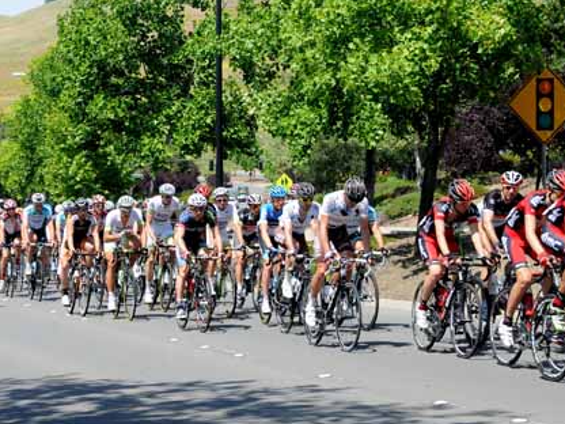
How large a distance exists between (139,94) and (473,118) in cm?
1227

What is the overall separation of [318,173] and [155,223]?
59.2m

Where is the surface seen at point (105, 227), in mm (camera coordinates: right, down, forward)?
(-2716, 241, 19973)

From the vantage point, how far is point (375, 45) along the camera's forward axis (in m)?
26.6

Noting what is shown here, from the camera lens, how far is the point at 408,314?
67.3ft

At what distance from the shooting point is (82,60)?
157 feet

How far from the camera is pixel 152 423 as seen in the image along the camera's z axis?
32.3 feet

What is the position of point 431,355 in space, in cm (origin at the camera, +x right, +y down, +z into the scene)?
(159, 153, 1416)

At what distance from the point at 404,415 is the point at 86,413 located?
2.49 metres

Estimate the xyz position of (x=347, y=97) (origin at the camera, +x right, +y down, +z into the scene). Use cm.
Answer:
(137, -244, 2791)

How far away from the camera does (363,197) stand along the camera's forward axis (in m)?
14.8

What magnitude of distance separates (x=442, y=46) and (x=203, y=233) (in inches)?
376

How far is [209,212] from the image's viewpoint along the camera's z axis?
18.0 m

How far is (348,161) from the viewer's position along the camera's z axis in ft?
255

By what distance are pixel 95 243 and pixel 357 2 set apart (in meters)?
8.61

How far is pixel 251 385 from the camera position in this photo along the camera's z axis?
472 inches

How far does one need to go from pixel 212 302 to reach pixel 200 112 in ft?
93.2

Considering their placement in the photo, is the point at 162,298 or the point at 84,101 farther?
the point at 84,101

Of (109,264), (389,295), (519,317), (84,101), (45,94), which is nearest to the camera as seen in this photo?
(519,317)

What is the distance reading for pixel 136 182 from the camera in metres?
54.1

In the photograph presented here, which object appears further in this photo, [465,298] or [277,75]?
[277,75]

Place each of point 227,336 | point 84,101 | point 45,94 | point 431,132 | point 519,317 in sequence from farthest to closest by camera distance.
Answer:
point 45,94
point 84,101
point 431,132
point 227,336
point 519,317

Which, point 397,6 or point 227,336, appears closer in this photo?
point 227,336
